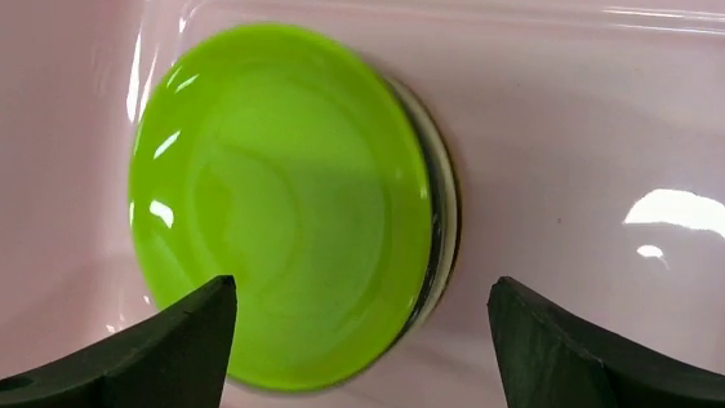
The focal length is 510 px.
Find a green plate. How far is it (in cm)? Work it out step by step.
Location: (280, 176)
Edges: (280, 25), (280, 389)
Span in the image = 389 - 25 = 364 px
Actual span ≈ 15.0 cm
Depth = focal length · actual span / span in the image = 510 · 15.0 / 364 = 21.0 cm
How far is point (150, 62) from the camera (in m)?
0.31
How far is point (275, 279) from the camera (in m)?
0.22
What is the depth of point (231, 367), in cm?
22.4
